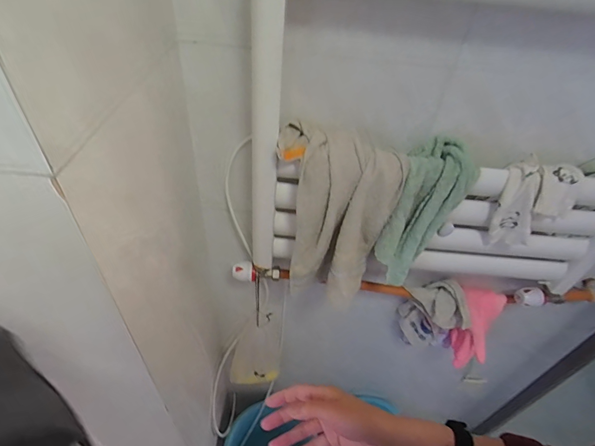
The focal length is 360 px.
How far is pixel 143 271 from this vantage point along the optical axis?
0.449m

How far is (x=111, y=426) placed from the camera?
82.7 cm

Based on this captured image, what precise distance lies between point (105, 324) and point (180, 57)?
373 millimetres

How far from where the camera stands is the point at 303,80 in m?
0.522

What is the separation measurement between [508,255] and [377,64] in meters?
0.436

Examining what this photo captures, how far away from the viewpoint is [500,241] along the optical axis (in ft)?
2.105

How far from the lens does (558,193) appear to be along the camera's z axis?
59.0cm

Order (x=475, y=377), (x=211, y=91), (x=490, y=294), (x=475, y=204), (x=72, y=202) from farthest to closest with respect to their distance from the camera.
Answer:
(x=475, y=377) > (x=490, y=294) > (x=475, y=204) > (x=211, y=91) > (x=72, y=202)

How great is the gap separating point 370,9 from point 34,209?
479 millimetres

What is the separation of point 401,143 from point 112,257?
0.443 m

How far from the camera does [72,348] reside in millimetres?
460

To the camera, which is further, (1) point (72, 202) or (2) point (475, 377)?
(2) point (475, 377)

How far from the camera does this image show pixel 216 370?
3.413ft

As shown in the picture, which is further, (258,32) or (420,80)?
(420,80)

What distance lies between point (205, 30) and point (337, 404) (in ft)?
1.660

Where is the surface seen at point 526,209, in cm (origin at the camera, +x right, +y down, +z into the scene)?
(36.6, -2.1, 57.7)

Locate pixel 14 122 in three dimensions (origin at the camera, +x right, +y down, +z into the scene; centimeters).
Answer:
(-18.6, -6.6, 23.8)

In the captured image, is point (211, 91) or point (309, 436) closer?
point (309, 436)

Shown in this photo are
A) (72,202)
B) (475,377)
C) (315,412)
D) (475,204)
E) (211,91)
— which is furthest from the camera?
(475,377)

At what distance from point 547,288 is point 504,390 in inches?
24.39

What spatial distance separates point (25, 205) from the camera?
297mm

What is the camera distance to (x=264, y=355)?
996 millimetres

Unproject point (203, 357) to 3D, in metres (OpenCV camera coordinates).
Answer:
(-0.266, 0.381, 1.024)
